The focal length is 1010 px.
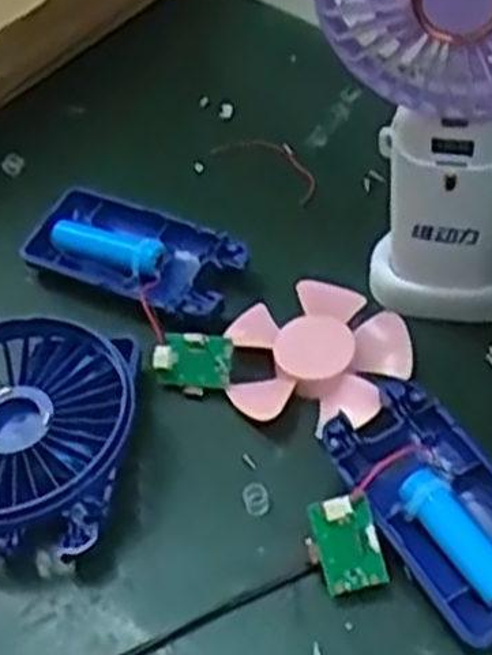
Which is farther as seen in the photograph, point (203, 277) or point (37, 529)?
point (203, 277)

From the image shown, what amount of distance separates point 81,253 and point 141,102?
4.94 inches

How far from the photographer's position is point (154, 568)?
351 mm

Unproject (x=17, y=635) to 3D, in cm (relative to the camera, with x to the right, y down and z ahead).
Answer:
(-7.7, 10.4, 33.7)

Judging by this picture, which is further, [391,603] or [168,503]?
[168,503]

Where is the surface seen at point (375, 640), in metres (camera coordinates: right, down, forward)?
(0.042, 0.102, 0.322)

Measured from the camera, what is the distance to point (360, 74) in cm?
32.6

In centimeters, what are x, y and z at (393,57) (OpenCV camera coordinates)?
(4.8, -8.7, 32.8)

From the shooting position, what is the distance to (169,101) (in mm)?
535

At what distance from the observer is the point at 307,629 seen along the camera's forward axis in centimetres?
32.6

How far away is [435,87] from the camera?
1.072ft

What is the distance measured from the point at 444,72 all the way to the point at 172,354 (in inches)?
5.82

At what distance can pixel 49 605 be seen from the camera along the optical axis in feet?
1.131

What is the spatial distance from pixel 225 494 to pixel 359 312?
0.095m

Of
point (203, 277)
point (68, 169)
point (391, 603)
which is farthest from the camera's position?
point (68, 169)

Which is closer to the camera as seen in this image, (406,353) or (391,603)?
(391,603)

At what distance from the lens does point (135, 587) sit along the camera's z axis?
0.347 metres

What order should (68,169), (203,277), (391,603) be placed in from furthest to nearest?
1. (68,169)
2. (203,277)
3. (391,603)

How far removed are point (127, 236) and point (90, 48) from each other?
0.150 meters

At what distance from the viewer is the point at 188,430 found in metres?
0.388

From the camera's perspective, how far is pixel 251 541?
1.149ft

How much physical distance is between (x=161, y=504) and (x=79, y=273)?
109 mm

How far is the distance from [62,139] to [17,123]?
0.027 metres
